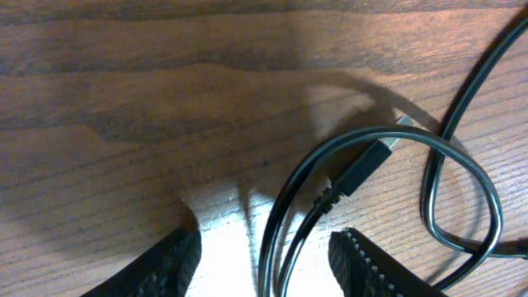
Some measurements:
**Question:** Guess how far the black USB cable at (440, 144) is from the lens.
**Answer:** 0.097 m

